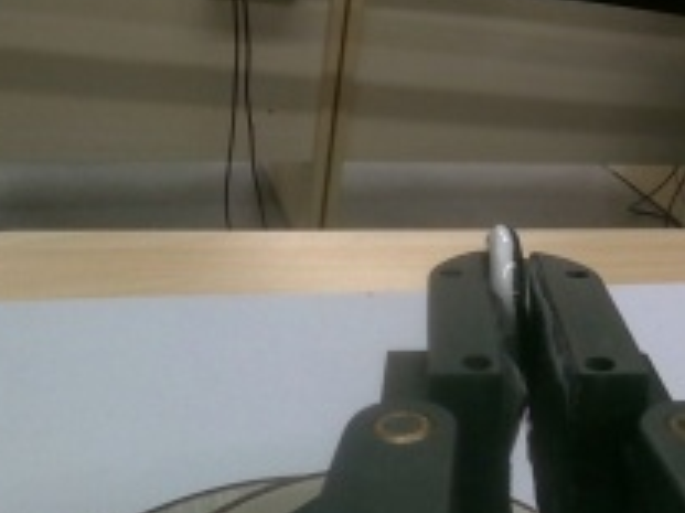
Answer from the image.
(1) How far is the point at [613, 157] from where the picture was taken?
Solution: Seen from the camera, the point at [613, 157] lies at a depth of 169.3 cm.
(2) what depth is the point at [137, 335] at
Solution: In this image, the depth of the point at [137, 335] is roughly 31.5 cm.
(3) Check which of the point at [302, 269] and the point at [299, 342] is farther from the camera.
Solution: For the point at [302, 269] versus the point at [299, 342], the deeper object is the point at [302, 269].
